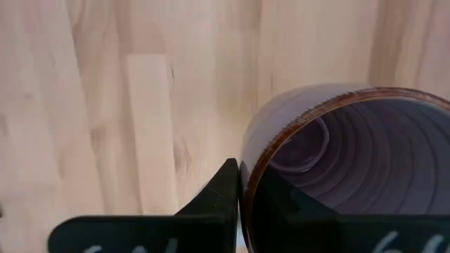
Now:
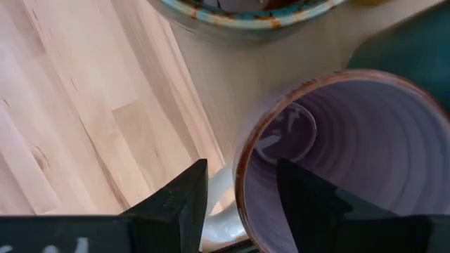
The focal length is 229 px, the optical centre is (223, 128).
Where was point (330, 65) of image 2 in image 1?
out of view
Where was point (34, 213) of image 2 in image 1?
[140, 214]
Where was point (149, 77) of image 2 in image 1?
hidden
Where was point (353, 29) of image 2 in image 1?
out of view
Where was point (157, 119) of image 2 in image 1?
hidden
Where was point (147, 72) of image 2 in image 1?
hidden
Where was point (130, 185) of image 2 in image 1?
hidden
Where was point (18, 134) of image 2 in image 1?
[167, 118]
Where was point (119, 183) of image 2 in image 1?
hidden
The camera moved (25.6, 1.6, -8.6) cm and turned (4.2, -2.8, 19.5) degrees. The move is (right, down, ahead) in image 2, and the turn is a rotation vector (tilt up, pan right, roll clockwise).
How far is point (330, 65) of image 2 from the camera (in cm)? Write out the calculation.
Match in image 1: out of view, so can't triangulate
Depth by eye ~ 31.7 cm
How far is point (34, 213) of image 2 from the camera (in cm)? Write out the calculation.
Match in image 1: (140, 214)
Lens distortion: small
Corrected for the turn = (140, 214) rotated by (-4.2, 2.8, -19.5) degrees = (186, 254)
Shift in x = 186 - 34 = 152 px
Pixels from centre = 186 - 223 = -37 px
Depth = (focal length * move right - pixels from centre * move ahead) / shift = (229 * 25.6 - (-37) * (-8.6)) / 152 = (5862.4 - 318.2) / 152 = 5544.2 / 152 = 36.5 cm
